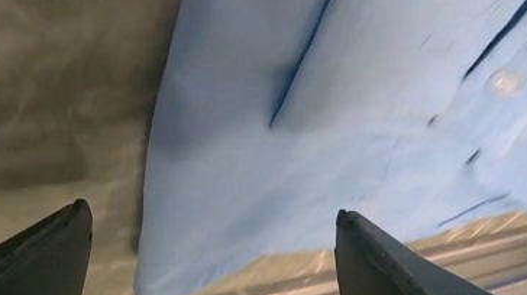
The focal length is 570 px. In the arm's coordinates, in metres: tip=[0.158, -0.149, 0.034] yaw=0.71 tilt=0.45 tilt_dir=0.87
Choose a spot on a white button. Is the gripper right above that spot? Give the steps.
White button: at (507, 81)
Spot straight below the gripper: (184, 167)
Offset right in the picture ≈ 0.114 m
Offset up in the picture ≈ -0.002 m
Picture right, in the arm's axes = (cos(yaw), sin(yaw)) = (cos(0.71), sin(0.71)) = (0.758, 0.652)
Picture up, in the arm's axes = (-sin(yaw), cos(yaw)) = (-0.652, 0.758)
Move = offset right × picture right + offset up × picture up = 0.114 × (0.758, 0.652) + (-0.002) × (-0.652, 0.758) = (0.088, 0.073) m
New position = tip + move = (0.158, -0.149) + (0.088, 0.073) = (0.246, -0.076) m
Length of the move = √(0.088² + 0.073²) = 0.114 m
Lined up (within 0.02 m)? 0.114 ≥ 0.02, so no
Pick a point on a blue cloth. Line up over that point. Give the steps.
Blue cloth: at (440, 3)
Spot straight below the gripper: (184, 167)
Offset right in the picture ≈ 0.074 m
Offset up in the picture ≈ 0.038 m
Picture right, in the arm's axes = (cos(yaw), sin(yaw)) = (cos(0.71), sin(0.71)) = (0.758, 0.652)
Picture up, in the arm's axes = (-sin(yaw), cos(yaw)) = (-0.652, 0.758)
Move = offset right × picture right + offset up × picture up = 0.074 × (0.758, 0.652) + 0.038 × (-0.652, 0.758) = (0.031, 0.077) m
New position = tip + move = (0.158, -0.149) + (0.031, 0.077) = (0.189, -0.072) m
Length of the move = √(0.031² + 0.077²) = 0.083 m
Lined up before the move (within 0.02 m)? 0.083 ≥ 0.02, so no
